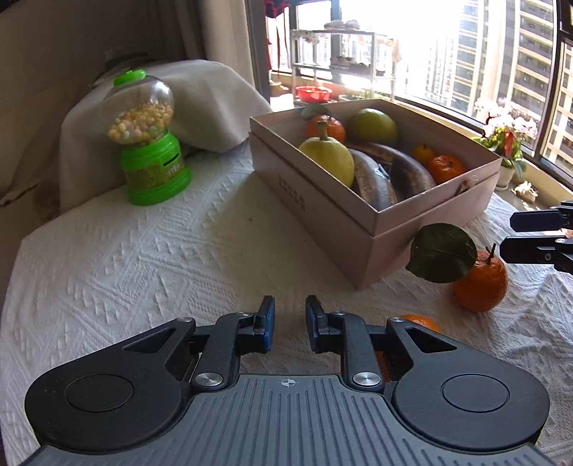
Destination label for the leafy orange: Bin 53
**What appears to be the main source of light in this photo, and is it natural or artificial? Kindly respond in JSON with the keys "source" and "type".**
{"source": "window", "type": "natural"}

**what depth is the flower pot near column 505, row 143 at**
The flower pot near column 505, row 143 sits about 106.8 centimeters away.

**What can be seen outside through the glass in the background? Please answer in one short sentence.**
A tall building with many windows can be seen outside.

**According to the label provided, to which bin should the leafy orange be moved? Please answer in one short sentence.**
The leafy orange should be moved to Bin 53.

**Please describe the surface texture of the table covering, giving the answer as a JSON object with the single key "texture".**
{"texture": "crinkled"}

